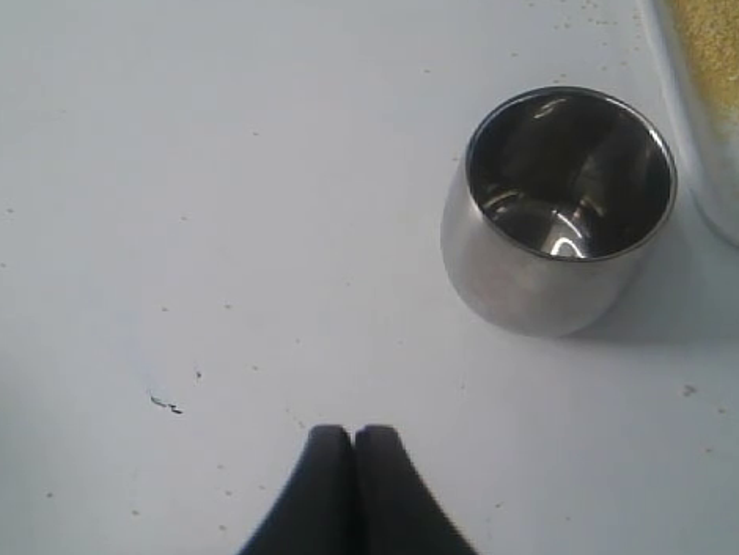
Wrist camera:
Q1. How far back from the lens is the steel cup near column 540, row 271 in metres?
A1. 0.251

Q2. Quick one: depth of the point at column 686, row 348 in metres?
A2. 0.311

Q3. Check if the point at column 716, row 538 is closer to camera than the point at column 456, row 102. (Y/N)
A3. Y

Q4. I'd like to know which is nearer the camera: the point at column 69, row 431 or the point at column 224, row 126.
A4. point at column 69, row 431

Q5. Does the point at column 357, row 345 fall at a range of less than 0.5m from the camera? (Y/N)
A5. Y

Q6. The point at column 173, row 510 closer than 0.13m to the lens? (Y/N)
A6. N

